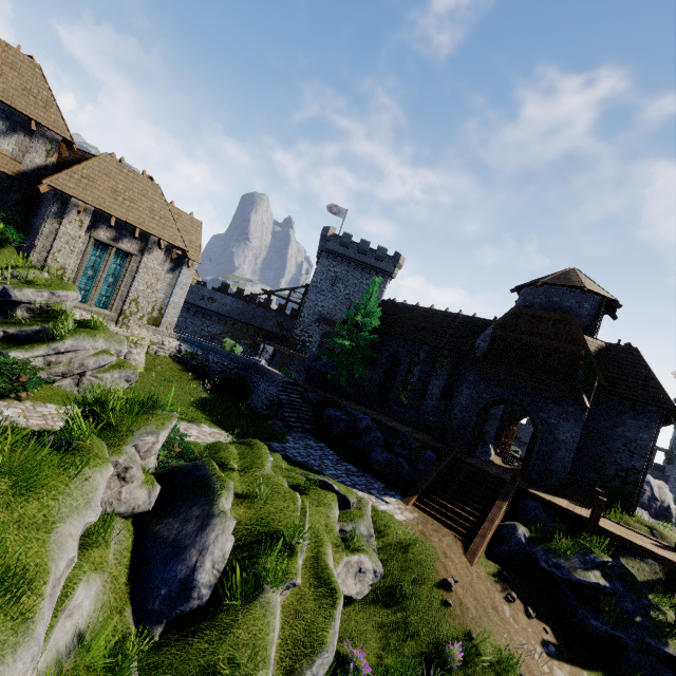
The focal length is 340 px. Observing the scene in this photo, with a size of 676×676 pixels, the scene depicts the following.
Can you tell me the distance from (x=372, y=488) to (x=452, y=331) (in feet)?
47.8

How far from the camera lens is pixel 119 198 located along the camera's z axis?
18250 mm

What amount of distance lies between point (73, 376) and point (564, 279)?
26.8 meters

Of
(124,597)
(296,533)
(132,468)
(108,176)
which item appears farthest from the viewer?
(108,176)

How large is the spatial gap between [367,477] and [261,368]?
10.6m

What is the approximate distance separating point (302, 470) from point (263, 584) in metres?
7.17

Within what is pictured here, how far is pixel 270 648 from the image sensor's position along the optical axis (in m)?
6.06

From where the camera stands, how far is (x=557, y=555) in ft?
40.2

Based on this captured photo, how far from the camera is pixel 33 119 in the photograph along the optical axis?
16.8 metres

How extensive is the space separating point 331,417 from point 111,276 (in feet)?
48.4

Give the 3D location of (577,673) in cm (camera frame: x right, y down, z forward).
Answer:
(717, 1005, 1012)

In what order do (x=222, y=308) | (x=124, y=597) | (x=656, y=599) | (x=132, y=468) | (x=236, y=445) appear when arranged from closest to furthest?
(x=124, y=597) → (x=132, y=468) → (x=236, y=445) → (x=656, y=599) → (x=222, y=308)

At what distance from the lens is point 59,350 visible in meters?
11.7

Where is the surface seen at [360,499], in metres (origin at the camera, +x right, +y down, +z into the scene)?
(0.81, 5.77, 12.11)

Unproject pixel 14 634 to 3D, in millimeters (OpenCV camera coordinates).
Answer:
(-3216, 2943, 3357)

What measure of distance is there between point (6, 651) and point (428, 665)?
30.5 feet

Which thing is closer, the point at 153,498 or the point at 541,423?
the point at 153,498

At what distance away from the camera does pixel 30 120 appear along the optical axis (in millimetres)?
16781

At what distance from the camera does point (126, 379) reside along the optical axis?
13.9m

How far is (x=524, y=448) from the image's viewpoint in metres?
50.9

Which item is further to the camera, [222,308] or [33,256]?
[222,308]

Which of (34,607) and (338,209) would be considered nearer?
(34,607)

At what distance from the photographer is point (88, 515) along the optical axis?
5090 mm
